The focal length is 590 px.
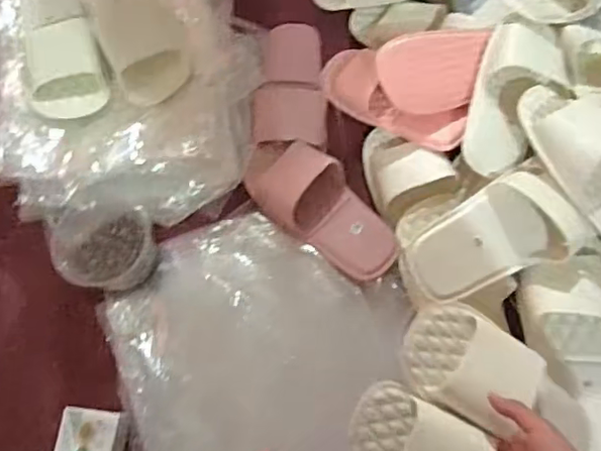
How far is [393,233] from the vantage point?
28.41 inches

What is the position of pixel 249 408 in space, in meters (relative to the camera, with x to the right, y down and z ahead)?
(-0.056, 0.208, 0.687)

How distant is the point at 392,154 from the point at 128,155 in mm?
337

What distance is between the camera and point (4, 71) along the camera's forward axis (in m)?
0.850

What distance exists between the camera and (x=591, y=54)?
0.766m

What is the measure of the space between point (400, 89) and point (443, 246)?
21.5cm

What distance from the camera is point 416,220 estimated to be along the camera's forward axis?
722 mm

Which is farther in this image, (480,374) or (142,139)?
(142,139)

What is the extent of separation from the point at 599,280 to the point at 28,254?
2.277 ft

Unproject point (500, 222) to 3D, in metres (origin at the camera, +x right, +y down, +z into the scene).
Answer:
(0.229, -0.004, 0.667)

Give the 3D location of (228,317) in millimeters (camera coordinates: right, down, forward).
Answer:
(-84, 108, 713)

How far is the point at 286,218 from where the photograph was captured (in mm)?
716

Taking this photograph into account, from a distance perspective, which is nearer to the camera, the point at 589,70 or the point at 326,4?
the point at 589,70

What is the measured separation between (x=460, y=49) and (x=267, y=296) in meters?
0.390

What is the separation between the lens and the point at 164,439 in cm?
66.5

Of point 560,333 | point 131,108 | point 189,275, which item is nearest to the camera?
point 560,333

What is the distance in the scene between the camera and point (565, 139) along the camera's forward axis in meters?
0.633

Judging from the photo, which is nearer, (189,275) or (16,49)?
(189,275)

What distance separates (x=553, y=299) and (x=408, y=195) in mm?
204

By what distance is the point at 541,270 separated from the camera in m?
0.639

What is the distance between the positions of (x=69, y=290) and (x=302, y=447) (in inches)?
13.81

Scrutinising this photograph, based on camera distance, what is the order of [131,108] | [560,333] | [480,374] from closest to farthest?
1. [480,374]
2. [560,333]
3. [131,108]

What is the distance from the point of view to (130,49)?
833mm
